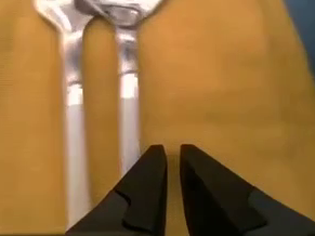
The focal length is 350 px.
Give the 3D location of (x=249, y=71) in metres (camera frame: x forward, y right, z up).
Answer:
(0.109, 0.028, 0.014)

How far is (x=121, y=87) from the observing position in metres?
0.11

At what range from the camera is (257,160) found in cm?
10.8

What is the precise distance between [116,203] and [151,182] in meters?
0.01

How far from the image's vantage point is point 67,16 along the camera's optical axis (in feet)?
0.35

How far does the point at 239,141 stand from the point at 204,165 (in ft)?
0.07

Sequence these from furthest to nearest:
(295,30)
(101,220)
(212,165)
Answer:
(295,30), (212,165), (101,220)

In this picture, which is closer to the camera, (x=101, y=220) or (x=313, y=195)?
(x=101, y=220)

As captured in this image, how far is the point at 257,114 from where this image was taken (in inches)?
4.24

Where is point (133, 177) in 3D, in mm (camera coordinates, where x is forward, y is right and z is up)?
(82, -6, -14)

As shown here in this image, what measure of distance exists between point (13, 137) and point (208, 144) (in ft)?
0.20

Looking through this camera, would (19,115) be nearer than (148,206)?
No

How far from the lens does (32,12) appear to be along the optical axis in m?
0.11

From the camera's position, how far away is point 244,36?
11.0 centimetres

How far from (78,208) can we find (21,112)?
3.4 cm

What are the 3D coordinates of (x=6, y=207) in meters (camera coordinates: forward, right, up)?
(0.105, -0.046, -0.027)

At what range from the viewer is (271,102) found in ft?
0.35

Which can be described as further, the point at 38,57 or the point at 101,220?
the point at 38,57

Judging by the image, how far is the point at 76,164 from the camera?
0.10 metres

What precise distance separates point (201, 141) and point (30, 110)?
0.175ft

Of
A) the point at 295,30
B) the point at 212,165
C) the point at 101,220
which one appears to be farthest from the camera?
the point at 295,30

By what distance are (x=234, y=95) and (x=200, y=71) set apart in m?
0.01

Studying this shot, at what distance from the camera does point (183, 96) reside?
4.29 inches
